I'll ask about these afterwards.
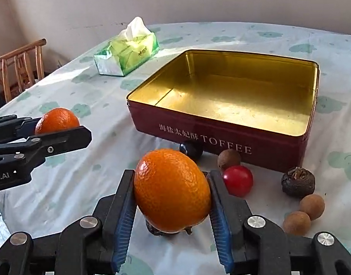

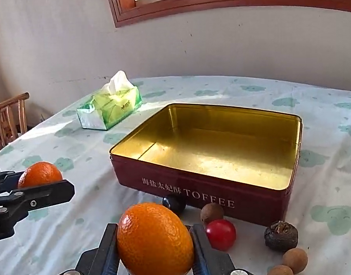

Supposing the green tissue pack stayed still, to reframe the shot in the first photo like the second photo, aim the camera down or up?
Up
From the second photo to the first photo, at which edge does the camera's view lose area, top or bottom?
Top
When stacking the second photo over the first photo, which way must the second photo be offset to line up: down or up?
Up
